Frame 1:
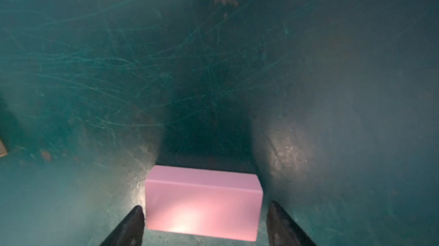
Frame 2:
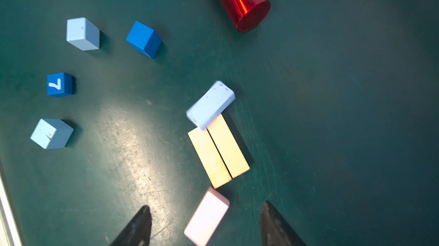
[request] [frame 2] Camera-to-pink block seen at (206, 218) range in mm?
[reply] 200
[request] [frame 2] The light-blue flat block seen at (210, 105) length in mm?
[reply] 61
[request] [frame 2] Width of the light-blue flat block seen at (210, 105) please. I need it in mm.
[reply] 31
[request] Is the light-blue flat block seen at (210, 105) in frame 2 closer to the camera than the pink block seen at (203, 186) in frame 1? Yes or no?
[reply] No.
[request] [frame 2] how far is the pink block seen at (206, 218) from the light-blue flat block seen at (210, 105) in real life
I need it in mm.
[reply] 127
